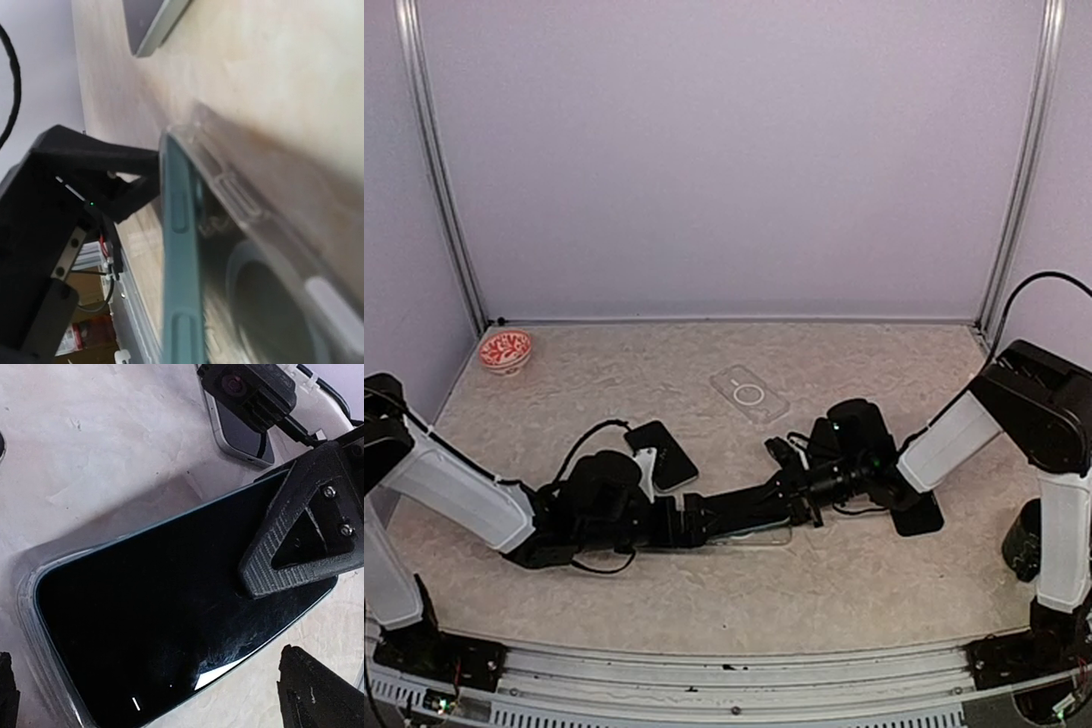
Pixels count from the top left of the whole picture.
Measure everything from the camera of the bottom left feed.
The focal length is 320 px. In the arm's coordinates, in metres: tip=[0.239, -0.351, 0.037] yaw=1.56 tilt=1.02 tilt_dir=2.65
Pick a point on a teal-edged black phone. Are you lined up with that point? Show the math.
Teal-edged black phone: at (169, 604)
Where the gripper would land if it went straight down: (126, 668)
Error right in the picture: about 0.014 m
Error up in the picture: about 0.023 m
Picture right, in the arm's axes = (cos(yaw), sin(yaw)) = (cos(1.56), sin(1.56)) = (0.011, 1.000)
Picture up, in the arm's axes = (-sin(yaw), cos(yaw)) = (-1.000, 0.011)
Move = error right * picture right + error up * picture up = 0.014 * (0.011, 1.000) + 0.023 * (-1.000, 0.011) = (-0.023, 0.014) m
Target = tip + move = (0.239, -0.351) + (-0.023, 0.014) = (0.216, -0.337) m
Length of the move = sqrt((-0.023)^2 + 0.014^2) = 0.027 m
Lined up (within 0.02 m)? 0.027 >= 0.02, so no
